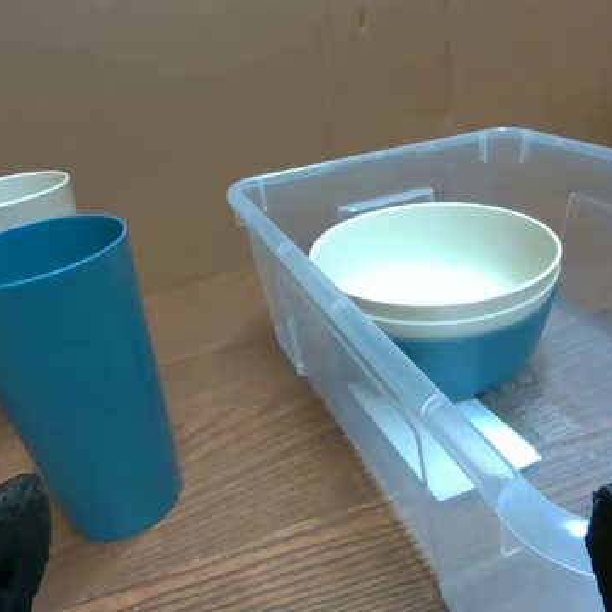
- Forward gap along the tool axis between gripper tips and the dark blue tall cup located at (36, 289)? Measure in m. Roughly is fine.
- 0.14 m
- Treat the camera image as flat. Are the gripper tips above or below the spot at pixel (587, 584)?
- above
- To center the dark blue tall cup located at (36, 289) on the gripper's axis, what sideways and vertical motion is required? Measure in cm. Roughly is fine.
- 12 cm left, then 2 cm down
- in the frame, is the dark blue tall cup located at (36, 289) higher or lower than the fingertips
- higher
